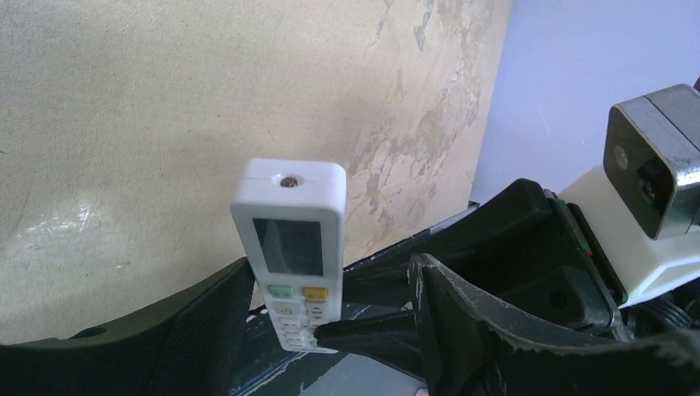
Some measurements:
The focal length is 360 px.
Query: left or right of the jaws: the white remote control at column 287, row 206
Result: Left
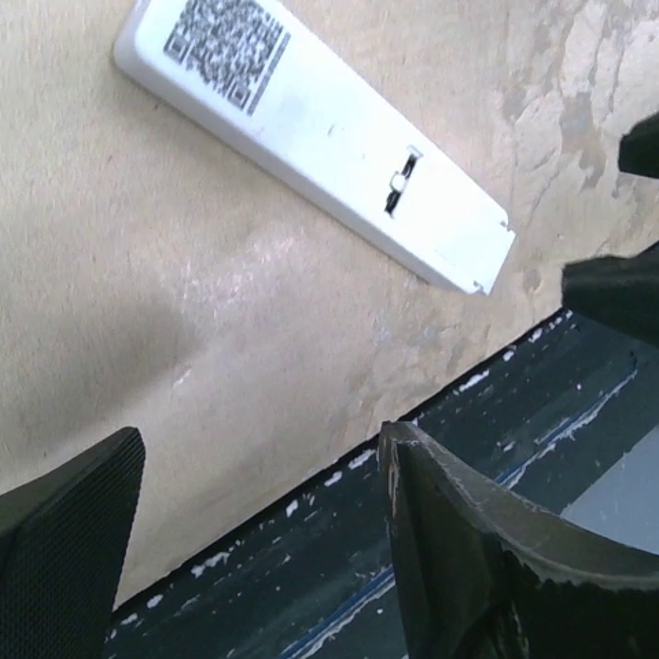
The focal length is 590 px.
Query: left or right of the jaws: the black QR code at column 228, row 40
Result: Left
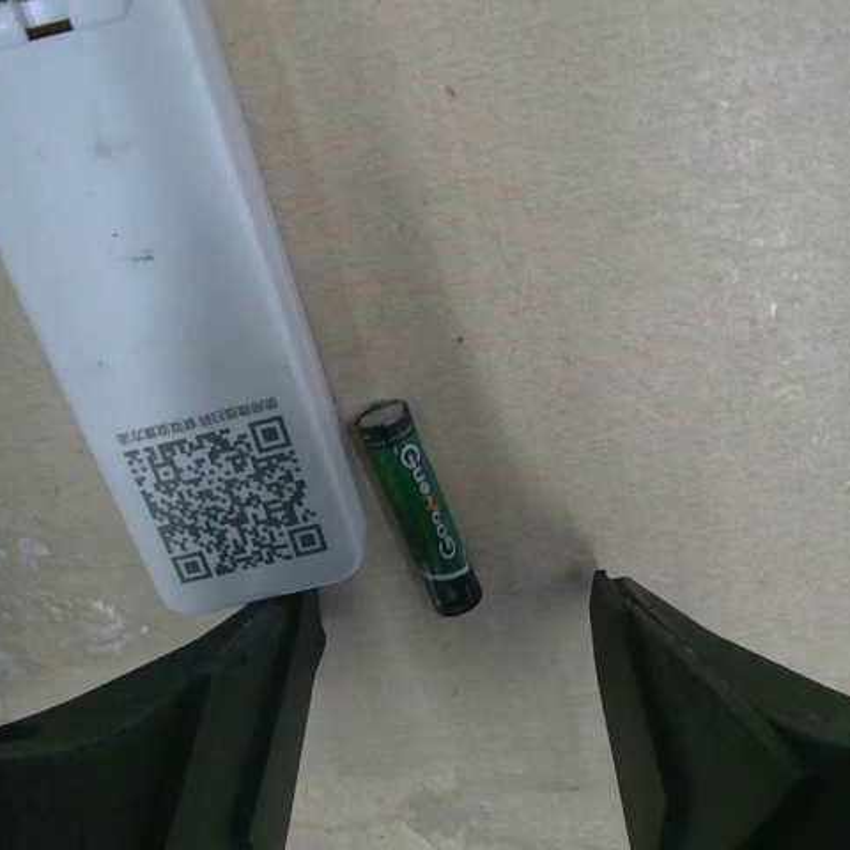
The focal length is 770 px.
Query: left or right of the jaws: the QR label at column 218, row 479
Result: Left
